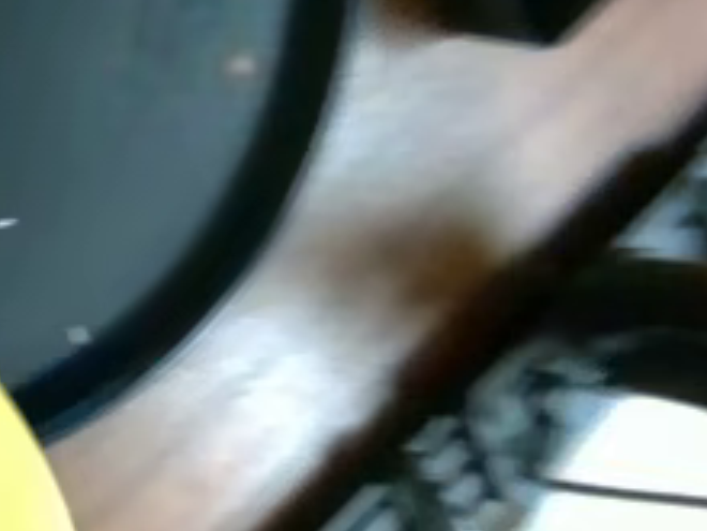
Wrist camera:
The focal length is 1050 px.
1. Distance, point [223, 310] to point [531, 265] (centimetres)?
Close to 18.5 cm.
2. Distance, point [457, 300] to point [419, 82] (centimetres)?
Close to 9.8 cm.
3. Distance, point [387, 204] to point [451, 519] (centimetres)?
Close to 13.8 cm.
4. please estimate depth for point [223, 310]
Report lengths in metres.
Point [223, 310] sits about 0.380 m away.
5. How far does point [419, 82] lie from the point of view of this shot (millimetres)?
453 mm, roughly.
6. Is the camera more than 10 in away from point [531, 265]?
yes
